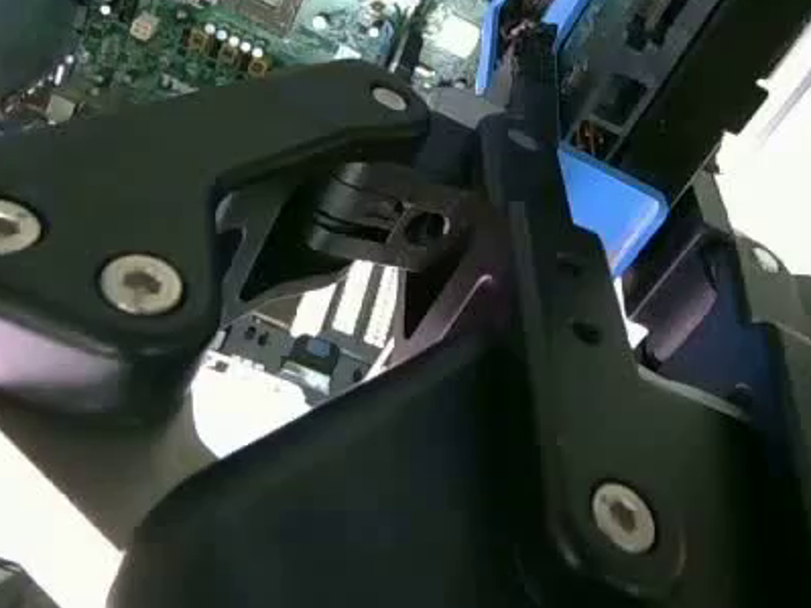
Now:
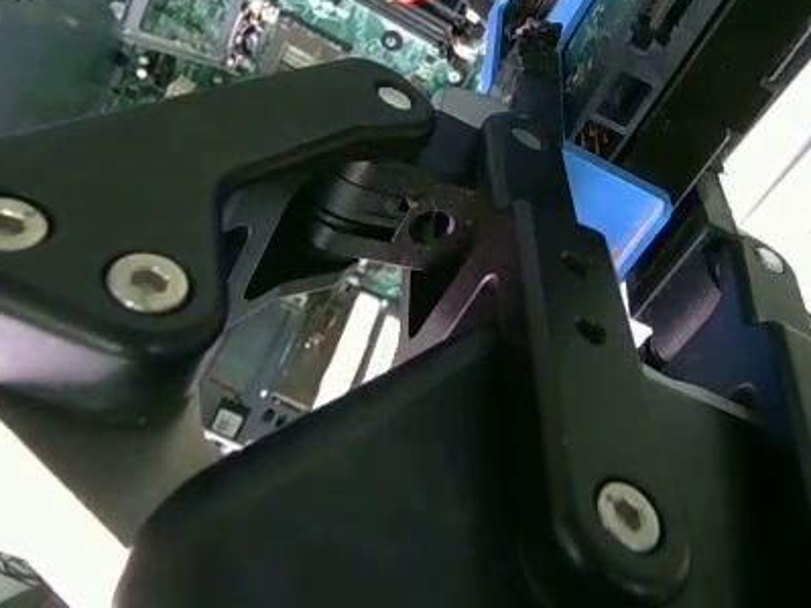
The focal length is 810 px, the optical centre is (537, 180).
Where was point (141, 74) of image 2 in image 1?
[104, 10]
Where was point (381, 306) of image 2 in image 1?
hidden
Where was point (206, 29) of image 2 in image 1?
out of view
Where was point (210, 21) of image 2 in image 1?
out of view
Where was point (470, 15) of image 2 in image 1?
out of view
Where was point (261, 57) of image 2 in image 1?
out of view
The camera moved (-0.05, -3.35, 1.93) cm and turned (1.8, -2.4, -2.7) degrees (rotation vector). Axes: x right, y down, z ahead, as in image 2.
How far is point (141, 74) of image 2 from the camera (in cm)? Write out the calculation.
In image 1: (104, 10)
Lens distortion: small
Corrected for the turn = (104, 10) rotated by (-1.8, 2.4, 2.7) degrees = (157, 21)
Shift in y = 21 − 74 = -53 px
Pixels from centre = 21 − 180 = -159 px
Depth = (focal length × move down − pixels from centre × move ahead) / shift = (810 × (-3.35) − (-159) × 1.93) / (-53) = (-2713.5 − (-306.87)) / (-53) = -2406.63 / (-53) = 45.4 cm
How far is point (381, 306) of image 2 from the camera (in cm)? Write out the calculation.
In image 1: hidden, so can't triangulate
Estimated depth ≈ 52.6 cm
